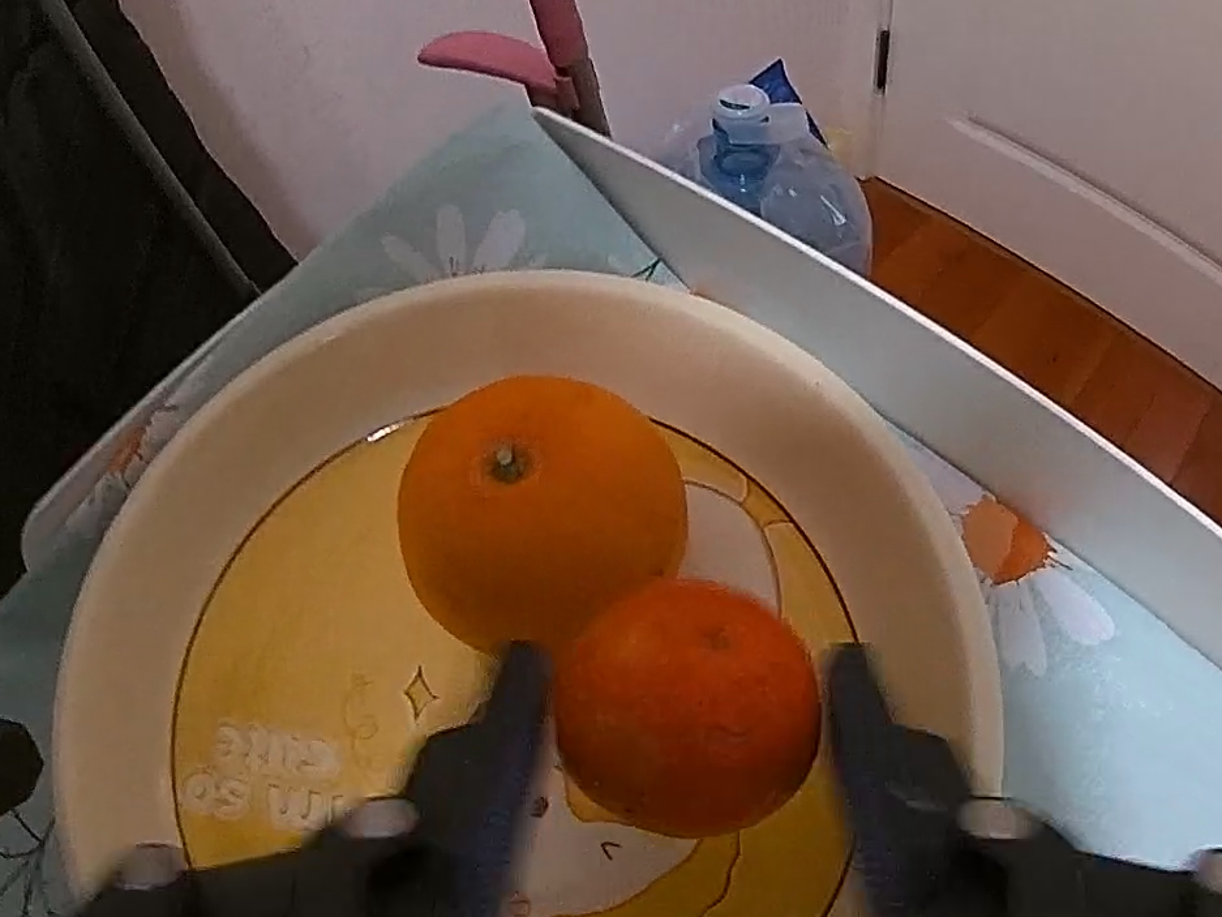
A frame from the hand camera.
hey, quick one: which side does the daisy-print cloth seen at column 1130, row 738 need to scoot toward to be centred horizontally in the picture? left
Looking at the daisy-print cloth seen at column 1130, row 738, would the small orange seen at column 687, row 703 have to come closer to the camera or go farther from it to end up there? farther
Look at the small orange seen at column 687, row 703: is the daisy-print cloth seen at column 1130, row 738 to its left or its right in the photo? right
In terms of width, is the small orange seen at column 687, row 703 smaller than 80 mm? yes
